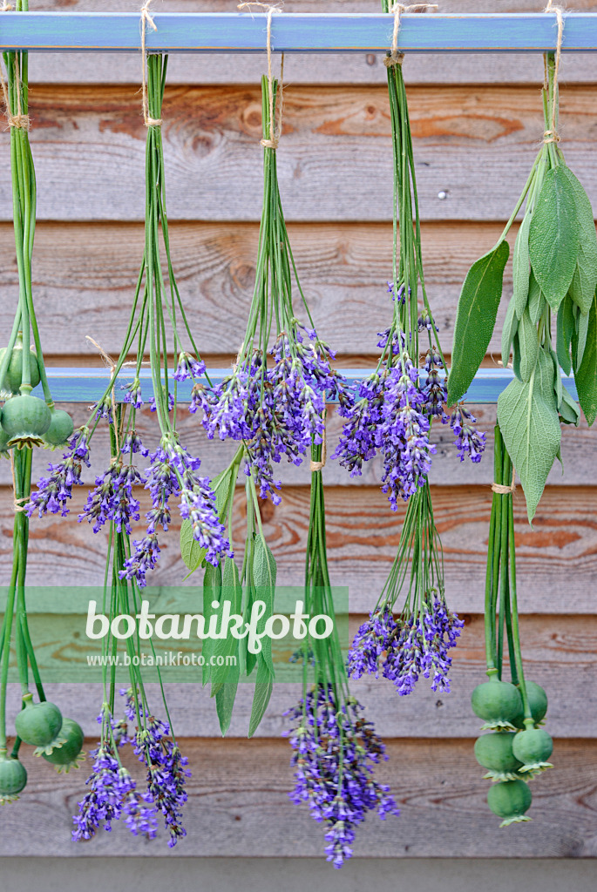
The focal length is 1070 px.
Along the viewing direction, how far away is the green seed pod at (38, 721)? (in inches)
34.1 in.
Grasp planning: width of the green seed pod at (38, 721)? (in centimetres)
3.9 cm.
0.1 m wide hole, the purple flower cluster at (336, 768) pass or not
Yes.
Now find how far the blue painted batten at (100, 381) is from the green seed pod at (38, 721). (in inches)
11.3 in.
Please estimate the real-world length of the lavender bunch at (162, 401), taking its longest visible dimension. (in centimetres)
39.0 cm.
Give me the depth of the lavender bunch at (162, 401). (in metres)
0.777 m.
